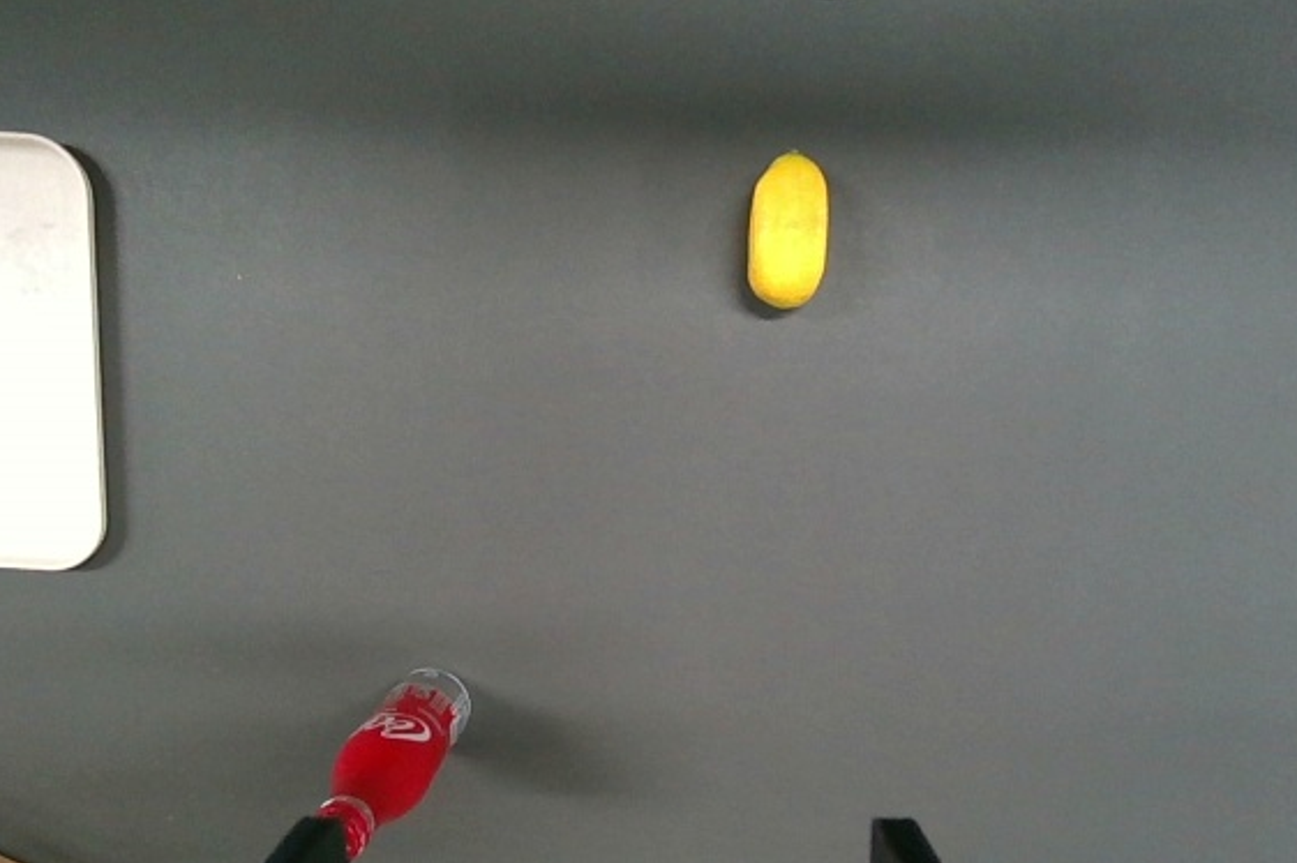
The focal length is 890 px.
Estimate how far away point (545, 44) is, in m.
0.54
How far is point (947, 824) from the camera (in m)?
0.62
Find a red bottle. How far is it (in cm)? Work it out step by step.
Location: (391, 760)
Edge pixels: (359, 730), (426, 790)
Size in pixels = sqrt((426 - 359)^2 + (790 - 730)^2) = 90 px
Physical size ≈ 5.0 cm
Depth = focal length * physical size / size in pixels = 890 * 5.0 / 90 = 49.4 cm
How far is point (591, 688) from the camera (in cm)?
60.5
